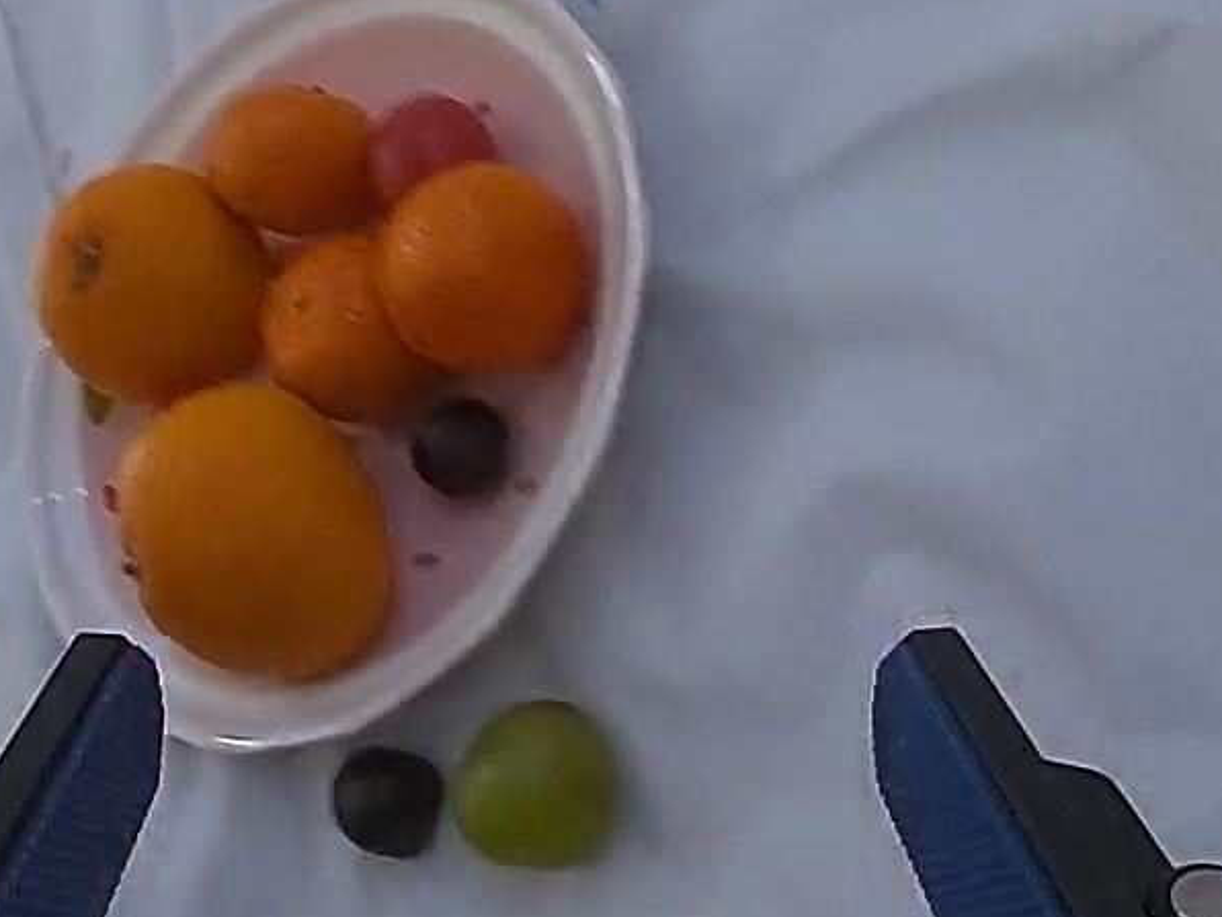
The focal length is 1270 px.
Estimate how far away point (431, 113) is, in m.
0.29
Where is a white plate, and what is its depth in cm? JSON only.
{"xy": [386, 31], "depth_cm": 32.0}
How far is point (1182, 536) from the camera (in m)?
0.18
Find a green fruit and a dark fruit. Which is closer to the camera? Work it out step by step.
Green fruit: at (536, 790), depth ~ 22.1 cm
Dark fruit: at (386, 801), depth ~ 24.9 cm
Comparison: 22.1 < 24.9
Answer: green fruit
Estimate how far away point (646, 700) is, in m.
0.23
